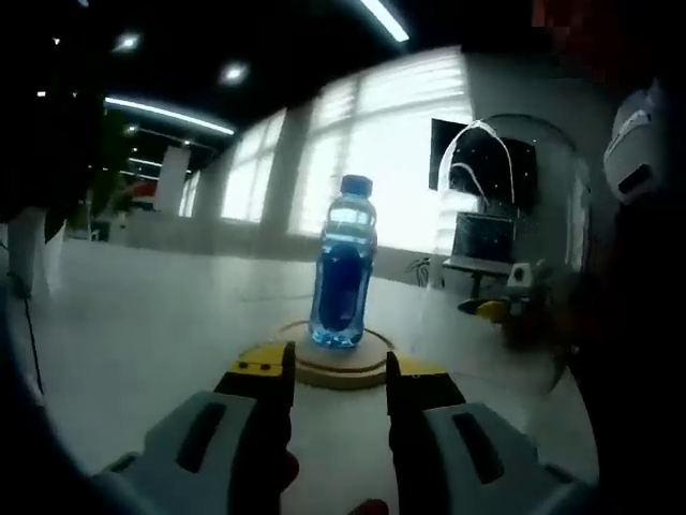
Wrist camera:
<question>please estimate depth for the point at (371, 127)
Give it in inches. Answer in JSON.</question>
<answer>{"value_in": 72.4}</answer>
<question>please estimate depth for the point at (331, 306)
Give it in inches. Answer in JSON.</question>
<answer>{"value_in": 10.0}</answer>
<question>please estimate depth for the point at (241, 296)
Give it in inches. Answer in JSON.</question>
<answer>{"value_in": 16.9}</answer>
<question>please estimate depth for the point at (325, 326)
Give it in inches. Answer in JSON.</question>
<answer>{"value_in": 10.2}</answer>
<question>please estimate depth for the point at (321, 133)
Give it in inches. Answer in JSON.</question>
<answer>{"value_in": 90.7}</answer>
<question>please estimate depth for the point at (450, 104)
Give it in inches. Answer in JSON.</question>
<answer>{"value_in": 52.5}</answer>
